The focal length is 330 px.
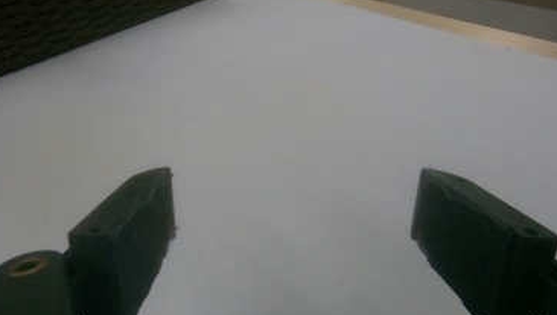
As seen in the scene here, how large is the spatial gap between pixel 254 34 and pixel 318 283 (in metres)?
0.307

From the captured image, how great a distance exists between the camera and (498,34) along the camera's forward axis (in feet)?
1.413

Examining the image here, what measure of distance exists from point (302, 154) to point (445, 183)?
159 millimetres

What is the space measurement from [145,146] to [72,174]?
0.175ft

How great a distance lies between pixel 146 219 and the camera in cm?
7.6

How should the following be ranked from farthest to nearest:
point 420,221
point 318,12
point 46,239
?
point 318,12 → point 46,239 → point 420,221

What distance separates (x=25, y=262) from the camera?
60 millimetres

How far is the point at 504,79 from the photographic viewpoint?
1.027 ft

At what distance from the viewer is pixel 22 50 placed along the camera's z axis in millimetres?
329

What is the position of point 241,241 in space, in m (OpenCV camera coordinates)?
(-0.022, 0.049, 0.190)

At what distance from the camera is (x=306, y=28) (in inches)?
15.82

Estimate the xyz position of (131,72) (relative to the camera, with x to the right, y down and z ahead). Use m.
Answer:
(-0.149, -0.086, 0.330)

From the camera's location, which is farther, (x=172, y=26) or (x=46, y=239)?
(x=172, y=26)

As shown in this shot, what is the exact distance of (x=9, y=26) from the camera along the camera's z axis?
1.033 feet

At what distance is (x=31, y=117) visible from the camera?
276 mm

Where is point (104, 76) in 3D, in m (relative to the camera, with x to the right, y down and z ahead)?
(-0.175, -0.081, 0.326)

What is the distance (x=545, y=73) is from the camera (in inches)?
12.64

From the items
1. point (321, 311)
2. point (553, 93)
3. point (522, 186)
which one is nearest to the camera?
point (321, 311)

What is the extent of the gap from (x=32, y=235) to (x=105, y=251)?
0.577 feet

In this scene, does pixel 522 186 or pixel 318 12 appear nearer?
pixel 522 186

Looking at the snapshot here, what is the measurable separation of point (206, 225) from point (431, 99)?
0.719ft

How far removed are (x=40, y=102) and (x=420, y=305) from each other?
0.339 m

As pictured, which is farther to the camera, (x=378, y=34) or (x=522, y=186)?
(x=378, y=34)
